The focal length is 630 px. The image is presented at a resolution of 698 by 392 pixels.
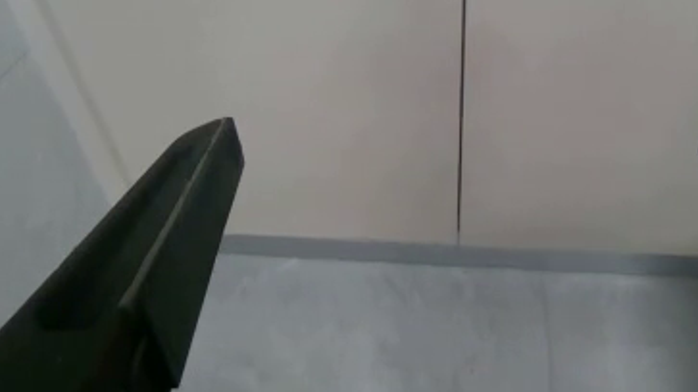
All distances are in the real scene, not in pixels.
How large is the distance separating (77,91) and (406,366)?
51.5cm

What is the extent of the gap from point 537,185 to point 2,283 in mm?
574

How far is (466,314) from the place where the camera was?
872 millimetres

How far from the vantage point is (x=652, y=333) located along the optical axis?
81.2 centimetres

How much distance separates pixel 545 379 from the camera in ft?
2.608

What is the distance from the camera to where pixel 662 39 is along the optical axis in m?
0.550

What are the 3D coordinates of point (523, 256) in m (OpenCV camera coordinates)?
(0.256, 0.087, 0.886)

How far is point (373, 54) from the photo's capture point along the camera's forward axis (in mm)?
617

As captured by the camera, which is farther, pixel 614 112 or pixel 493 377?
pixel 493 377

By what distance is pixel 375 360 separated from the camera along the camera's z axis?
0.846m

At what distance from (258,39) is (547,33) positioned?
281 mm

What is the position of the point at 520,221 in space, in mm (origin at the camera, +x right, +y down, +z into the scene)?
(218, 32, 771)

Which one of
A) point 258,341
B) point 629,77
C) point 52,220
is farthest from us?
point 258,341

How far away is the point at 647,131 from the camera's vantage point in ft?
2.081

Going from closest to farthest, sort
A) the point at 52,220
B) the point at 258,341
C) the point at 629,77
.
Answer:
the point at 629,77
the point at 52,220
the point at 258,341

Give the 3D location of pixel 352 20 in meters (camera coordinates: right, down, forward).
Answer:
(0.006, -0.168, 0.591)

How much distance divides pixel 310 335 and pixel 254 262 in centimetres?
15.3

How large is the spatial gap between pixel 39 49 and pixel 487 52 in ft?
1.495

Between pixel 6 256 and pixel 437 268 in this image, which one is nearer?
pixel 6 256

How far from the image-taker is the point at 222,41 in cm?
63.2

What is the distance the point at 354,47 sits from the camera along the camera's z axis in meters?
0.613

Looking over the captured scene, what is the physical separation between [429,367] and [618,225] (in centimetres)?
30.7

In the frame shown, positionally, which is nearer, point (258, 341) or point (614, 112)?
point (614, 112)
